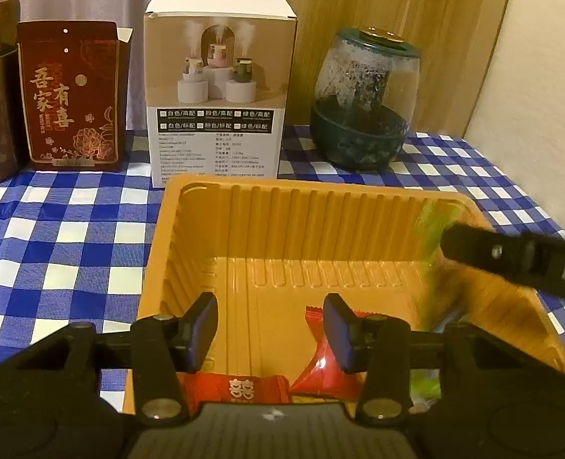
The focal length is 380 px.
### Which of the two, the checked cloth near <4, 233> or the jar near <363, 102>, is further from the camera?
The jar.

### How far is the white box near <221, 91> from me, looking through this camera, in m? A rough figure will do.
0.32m.

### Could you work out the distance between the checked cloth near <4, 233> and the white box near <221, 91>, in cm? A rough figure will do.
25cm.

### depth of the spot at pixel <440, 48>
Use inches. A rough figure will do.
20in.

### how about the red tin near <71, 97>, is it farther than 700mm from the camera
No.

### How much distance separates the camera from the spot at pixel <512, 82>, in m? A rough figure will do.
0.51m.

